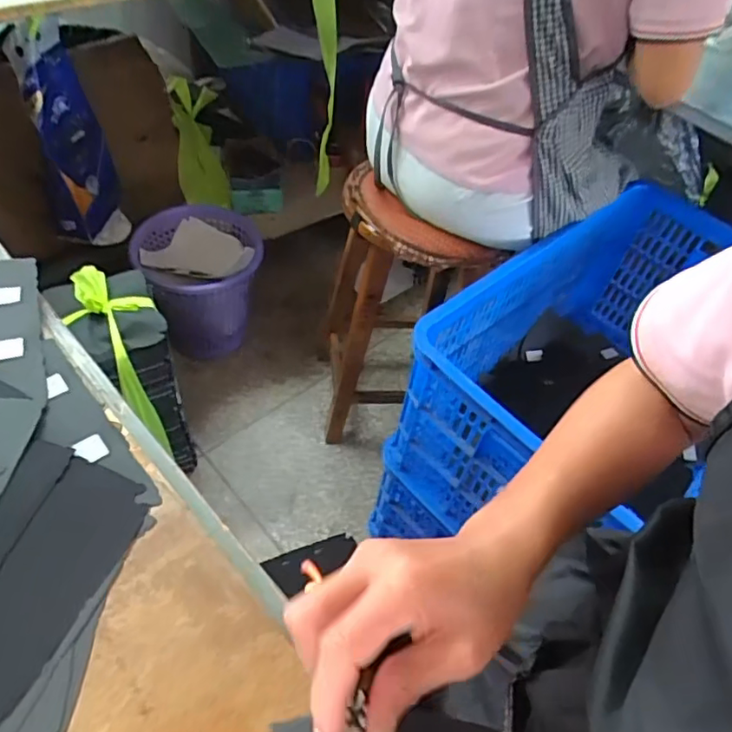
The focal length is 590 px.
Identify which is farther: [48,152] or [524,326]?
[48,152]

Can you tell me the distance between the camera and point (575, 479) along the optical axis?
32.8cm

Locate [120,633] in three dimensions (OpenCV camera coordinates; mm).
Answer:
(-150, 163, 358)

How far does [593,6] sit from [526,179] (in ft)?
0.682

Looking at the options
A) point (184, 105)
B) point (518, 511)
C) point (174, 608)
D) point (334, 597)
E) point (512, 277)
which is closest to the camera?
point (334, 597)

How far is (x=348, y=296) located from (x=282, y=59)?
1.955 ft

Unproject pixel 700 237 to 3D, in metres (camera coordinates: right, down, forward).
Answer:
(0.579, -0.223, 1.018)

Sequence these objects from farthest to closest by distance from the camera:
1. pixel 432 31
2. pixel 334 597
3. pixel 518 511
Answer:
1. pixel 432 31
2. pixel 518 511
3. pixel 334 597

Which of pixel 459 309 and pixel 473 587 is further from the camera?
pixel 459 309

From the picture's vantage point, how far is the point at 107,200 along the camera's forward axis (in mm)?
1455

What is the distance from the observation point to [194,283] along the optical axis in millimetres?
1252

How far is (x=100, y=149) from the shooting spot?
1392 millimetres

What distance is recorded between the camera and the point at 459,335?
2.874 ft

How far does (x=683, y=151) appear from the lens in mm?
1213

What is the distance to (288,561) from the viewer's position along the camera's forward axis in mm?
1175

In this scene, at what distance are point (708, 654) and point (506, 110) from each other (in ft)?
2.251

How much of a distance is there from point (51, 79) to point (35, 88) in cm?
4.4

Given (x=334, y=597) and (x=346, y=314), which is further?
(x=346, y=314)

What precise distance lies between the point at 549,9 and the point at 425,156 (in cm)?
25.8

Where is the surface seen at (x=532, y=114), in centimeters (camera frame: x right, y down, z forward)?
(20.7, -31.2, 73.0)

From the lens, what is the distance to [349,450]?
53.68 inches

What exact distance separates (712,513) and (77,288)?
102.0cm

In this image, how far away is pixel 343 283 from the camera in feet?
4.246
